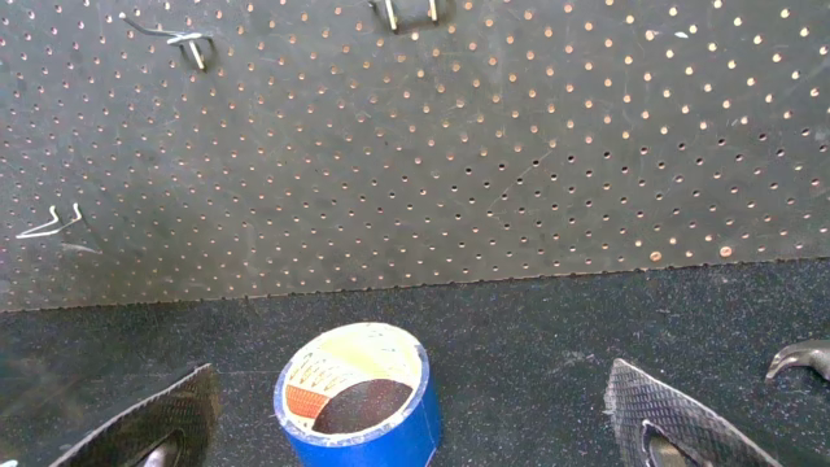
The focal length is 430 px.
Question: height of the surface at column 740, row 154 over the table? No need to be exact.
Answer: It's 93mm up.

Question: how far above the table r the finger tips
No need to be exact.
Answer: The tips are 155mm up.

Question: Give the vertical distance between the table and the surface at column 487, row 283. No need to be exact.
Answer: It's 0mm up.

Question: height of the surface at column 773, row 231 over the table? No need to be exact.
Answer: It's 27mm up.

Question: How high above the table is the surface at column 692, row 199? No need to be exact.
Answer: Its height is 61mm.

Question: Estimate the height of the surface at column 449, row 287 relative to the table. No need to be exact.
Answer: It's 0mm up.

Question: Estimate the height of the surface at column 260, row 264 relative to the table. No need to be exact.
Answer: It's 36mm up.

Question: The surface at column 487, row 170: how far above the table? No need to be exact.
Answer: Its height is 102mm.

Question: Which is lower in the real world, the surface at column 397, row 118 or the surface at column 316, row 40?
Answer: The surface at column 397, row 118 is lower.

